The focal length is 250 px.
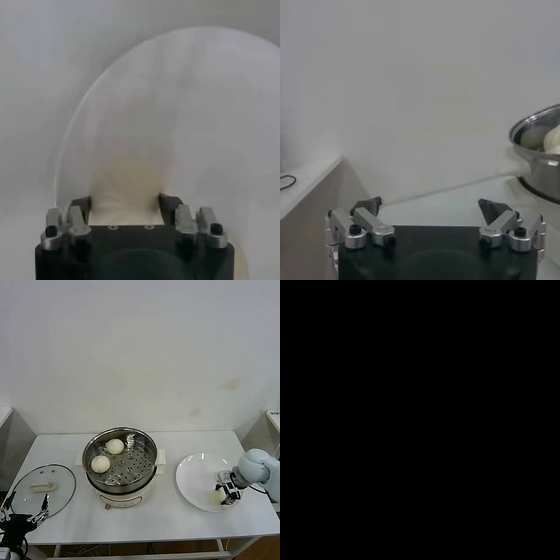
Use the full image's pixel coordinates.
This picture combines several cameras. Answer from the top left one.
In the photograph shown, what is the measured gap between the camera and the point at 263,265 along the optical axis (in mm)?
292

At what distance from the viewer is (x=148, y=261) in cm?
12.9

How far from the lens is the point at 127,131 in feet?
0.81

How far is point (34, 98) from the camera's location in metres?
0.23

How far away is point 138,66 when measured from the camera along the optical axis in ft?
0.77

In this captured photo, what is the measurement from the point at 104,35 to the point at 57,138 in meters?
0.11

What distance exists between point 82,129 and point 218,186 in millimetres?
158

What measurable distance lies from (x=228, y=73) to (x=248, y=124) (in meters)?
0.06

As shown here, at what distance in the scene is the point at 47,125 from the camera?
9.21 inches

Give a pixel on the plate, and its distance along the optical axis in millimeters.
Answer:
(234, 136), 279 millimeters

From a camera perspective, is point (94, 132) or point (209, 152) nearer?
point (94, 132)

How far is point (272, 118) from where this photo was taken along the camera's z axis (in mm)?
286

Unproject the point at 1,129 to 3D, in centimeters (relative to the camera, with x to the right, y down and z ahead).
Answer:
(-13.0, -1.0, 22.3)

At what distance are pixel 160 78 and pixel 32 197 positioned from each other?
16.9 centimetres

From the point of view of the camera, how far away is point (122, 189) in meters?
0.24

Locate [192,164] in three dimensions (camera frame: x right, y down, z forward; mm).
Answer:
(54, 26, 269)

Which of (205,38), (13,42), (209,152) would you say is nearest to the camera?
(13,42)

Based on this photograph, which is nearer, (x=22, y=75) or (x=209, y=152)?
(x=22, y=75)
